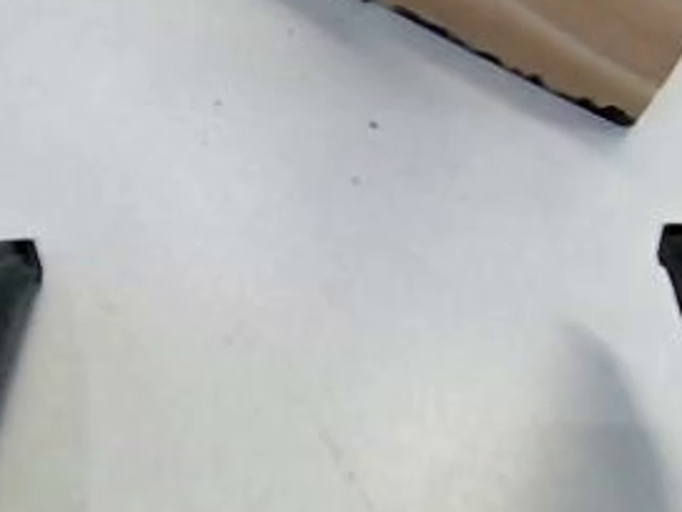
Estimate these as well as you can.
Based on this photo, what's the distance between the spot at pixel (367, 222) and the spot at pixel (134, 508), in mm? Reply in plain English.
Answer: The distance separating the spot at pixel (367, 222) and the spot at pixel (134, 508) is roughly 51 millimetres.
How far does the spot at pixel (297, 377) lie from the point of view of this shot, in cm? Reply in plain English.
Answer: In this image, the depth of the spot at pixel (297, 377) is roughly 10.1 centimetres.
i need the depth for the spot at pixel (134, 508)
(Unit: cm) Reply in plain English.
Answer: The depth of the spot at pixel (134, 508) is 9.0 centimetres.
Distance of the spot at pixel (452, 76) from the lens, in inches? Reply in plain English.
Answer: The spot at pixel (452, 76) sits 5.1 inches from the camera.
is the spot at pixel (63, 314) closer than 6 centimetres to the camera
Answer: no
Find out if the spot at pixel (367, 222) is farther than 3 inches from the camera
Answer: yes
